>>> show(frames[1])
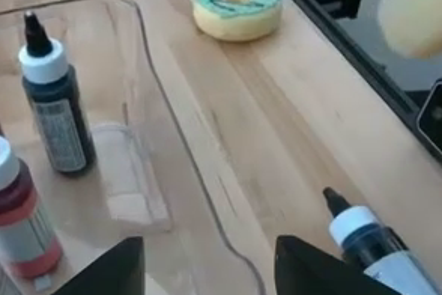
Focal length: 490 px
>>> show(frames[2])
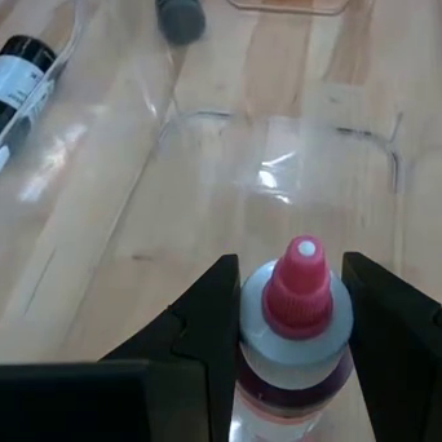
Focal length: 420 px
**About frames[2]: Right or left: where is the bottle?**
right

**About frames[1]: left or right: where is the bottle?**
left

